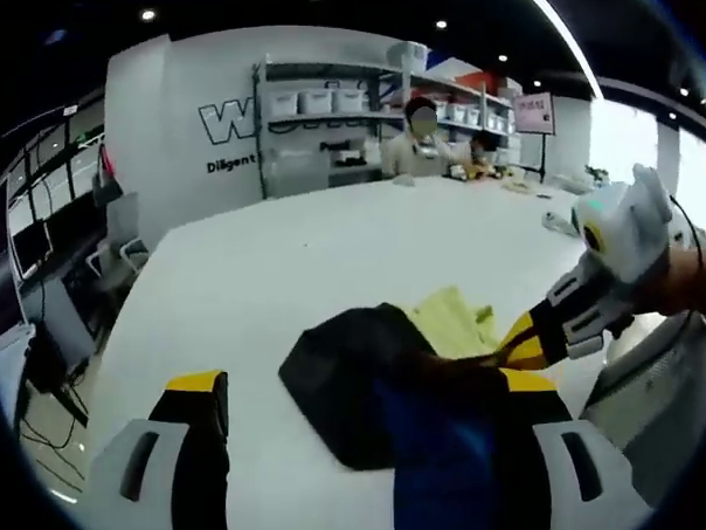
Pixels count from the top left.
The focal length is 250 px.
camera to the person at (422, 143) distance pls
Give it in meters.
1.40 meters, roughly.
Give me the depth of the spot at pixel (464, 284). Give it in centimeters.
Depth: 39 centimeters.
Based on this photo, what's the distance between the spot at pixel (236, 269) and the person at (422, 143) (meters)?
It's about 1.38 meters.
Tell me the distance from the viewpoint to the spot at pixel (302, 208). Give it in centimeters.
That's 87 centimeters.
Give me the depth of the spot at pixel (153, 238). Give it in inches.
That's 79 inches.
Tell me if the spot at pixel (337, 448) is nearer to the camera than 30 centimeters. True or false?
true
